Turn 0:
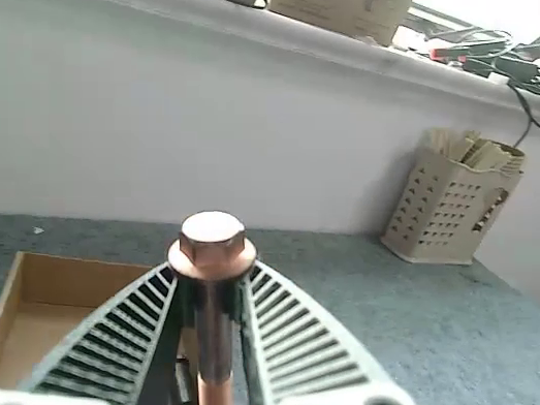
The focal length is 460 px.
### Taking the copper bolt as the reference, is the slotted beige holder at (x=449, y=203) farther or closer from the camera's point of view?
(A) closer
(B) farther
B

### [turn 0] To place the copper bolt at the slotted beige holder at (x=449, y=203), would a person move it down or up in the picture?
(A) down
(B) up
B

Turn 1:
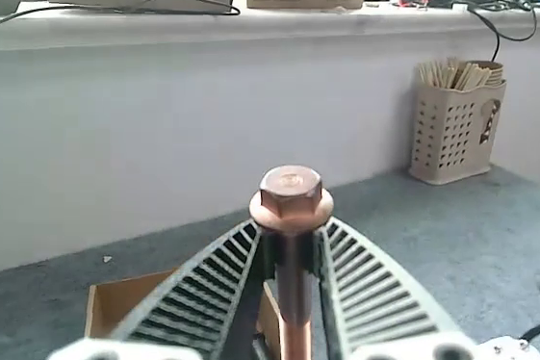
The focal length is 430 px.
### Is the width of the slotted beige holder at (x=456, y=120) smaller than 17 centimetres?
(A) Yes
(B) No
A

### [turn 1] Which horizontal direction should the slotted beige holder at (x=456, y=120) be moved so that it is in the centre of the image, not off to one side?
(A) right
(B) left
B

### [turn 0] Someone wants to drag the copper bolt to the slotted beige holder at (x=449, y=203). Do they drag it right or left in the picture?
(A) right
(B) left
A

